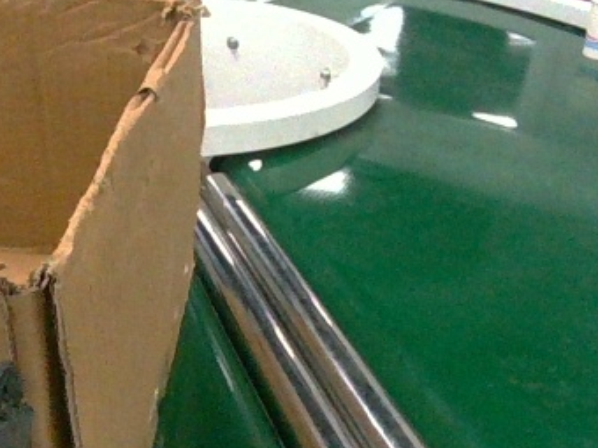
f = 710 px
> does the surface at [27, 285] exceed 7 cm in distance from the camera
Yes.
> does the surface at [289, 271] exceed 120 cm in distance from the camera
No.
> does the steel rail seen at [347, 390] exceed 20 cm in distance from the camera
Yes.
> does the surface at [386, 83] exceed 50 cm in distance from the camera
Yes.
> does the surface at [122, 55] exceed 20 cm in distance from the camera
Yes.
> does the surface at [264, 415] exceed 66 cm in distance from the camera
No.
